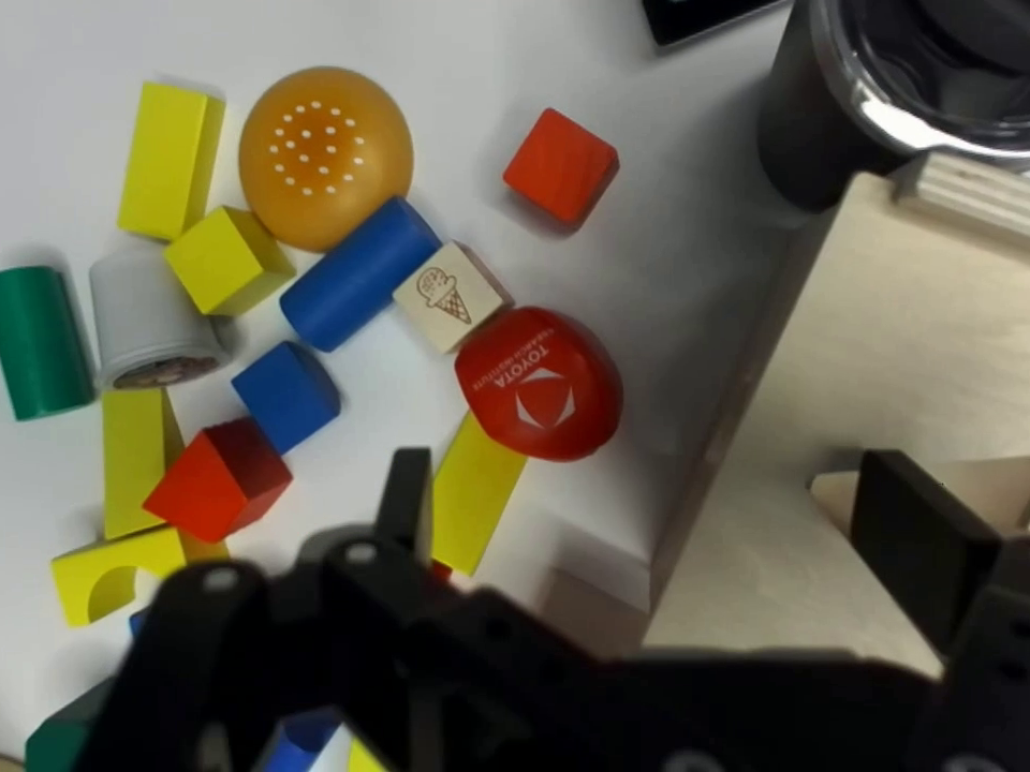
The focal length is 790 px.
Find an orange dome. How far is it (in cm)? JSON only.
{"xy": [326, 151], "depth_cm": 28.8}
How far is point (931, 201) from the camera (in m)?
0.147
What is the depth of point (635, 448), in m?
0.298
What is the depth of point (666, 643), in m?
0.174
